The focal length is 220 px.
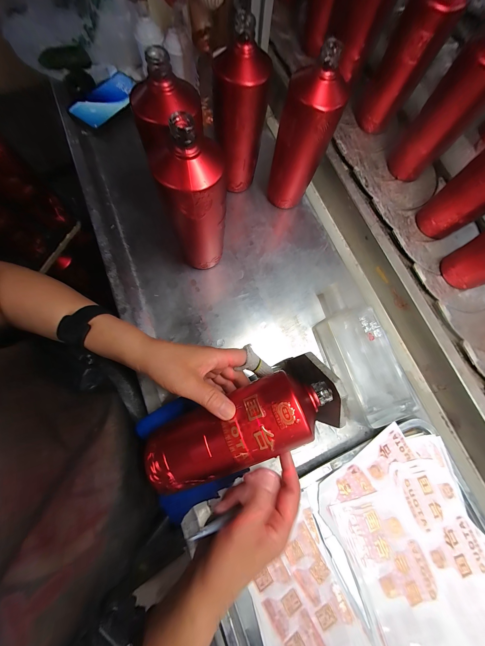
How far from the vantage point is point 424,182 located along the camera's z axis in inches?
18.79

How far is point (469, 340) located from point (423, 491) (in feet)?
0.832

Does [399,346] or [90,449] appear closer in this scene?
[90,449]

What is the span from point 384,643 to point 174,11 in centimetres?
113.8

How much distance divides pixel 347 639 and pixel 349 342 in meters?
0.380

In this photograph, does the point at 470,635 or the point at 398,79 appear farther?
the point at 398,79

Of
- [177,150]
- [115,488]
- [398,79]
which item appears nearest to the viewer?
[177,150]

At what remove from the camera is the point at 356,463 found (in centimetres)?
33.3

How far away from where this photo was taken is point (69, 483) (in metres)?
0.209

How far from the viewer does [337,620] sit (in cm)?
28.9

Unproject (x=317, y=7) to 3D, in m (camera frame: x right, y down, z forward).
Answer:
(0.175, -0.733, 0.521)

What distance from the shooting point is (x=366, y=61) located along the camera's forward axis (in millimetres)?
492

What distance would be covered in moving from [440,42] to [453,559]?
796 millimetres

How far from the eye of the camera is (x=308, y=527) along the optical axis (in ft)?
1.022

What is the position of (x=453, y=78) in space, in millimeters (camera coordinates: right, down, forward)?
(326, -377, 346)

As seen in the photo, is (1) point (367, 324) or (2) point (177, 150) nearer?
(2) point (177, 150)

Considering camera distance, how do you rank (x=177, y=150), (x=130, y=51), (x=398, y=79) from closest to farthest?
(x=177, y=150) < (x=398, y=79) < (x=130, y=51)

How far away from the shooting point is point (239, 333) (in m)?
0.385

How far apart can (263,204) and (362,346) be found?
332 mm

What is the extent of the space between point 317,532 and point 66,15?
104.1 cm

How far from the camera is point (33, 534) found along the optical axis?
0.556 feet

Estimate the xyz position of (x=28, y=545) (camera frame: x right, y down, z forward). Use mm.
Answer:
(-157, 163, 164)

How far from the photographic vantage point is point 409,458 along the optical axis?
344 mm
